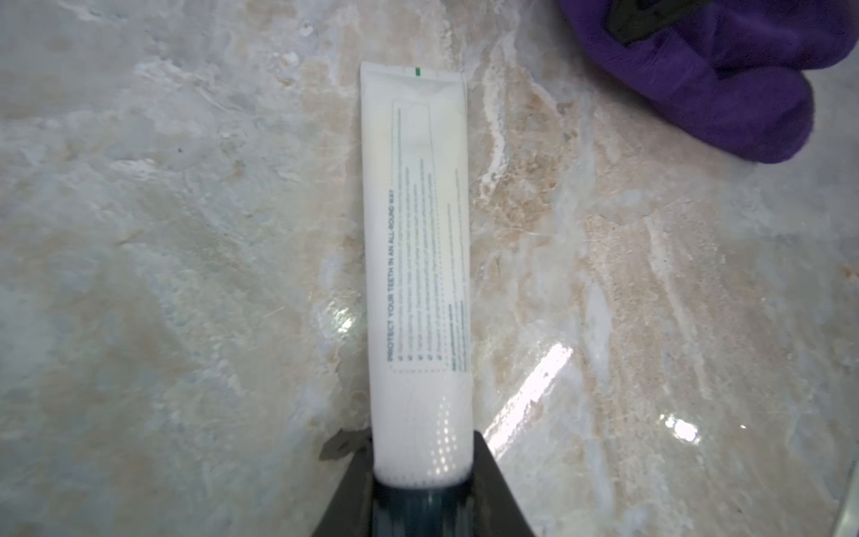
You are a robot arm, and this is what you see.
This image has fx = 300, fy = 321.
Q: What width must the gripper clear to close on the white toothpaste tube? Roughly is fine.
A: About 3 centimetres.
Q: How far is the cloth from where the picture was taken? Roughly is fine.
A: About 14 centimetres.
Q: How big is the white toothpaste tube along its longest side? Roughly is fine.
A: About 15 centimetres.
